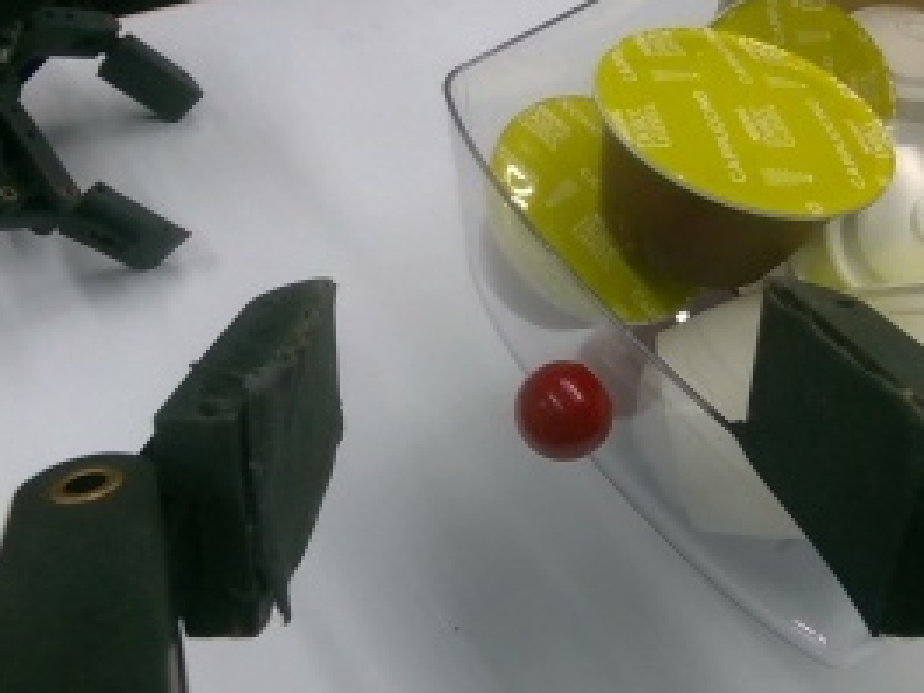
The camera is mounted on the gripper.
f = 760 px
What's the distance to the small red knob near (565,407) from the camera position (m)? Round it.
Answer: 0.13 m
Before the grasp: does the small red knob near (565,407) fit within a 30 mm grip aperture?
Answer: yes
